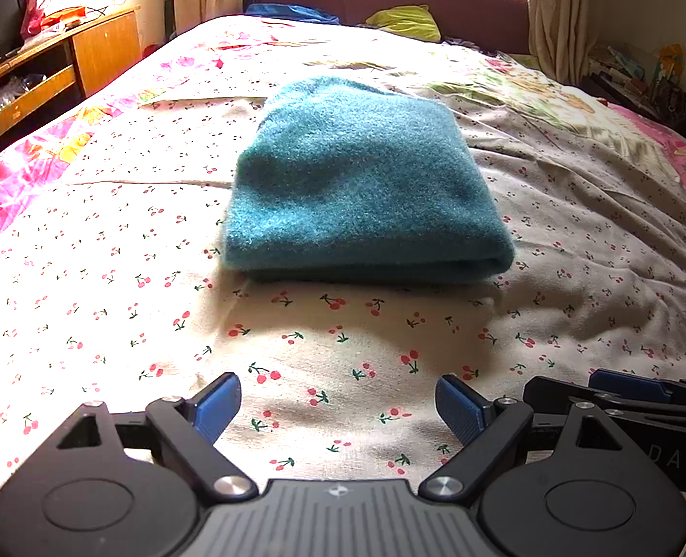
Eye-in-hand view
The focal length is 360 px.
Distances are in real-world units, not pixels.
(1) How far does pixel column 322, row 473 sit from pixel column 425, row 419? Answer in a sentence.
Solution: Going straight from pixel column 425, row 419 to pixel column 322, row 473 covers 7.0 cm.
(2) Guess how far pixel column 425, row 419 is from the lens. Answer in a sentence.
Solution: The depth of pixel column 425, row 419 is 19.4 cm.
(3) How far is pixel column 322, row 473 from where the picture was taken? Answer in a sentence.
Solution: The picture puts pixel column 322, row 473 at a depth of 15.9 cm.
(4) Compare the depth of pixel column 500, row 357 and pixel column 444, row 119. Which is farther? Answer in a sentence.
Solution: Comparing pixel column 444, row 119 and pixel column 500, row 357, the more distant object is pixel column 444, row 119.
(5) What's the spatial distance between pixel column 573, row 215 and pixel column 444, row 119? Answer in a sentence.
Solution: Between pixel column 573, row 215 and pixel column 444, row 119, the distance is 19.5 cm.
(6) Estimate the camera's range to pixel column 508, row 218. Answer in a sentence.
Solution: The camera sees pixel column 508, row 218 at a depth of 35.1 cm.
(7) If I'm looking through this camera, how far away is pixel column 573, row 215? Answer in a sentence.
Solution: The distance between the lens and pixel column 573, row 215 is 36.8 cm.
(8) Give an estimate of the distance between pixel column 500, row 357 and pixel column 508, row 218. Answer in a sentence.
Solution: The distance separating pixel column 500, row 357 and pixel column 508, row 218 is roughly 17.4 cm.
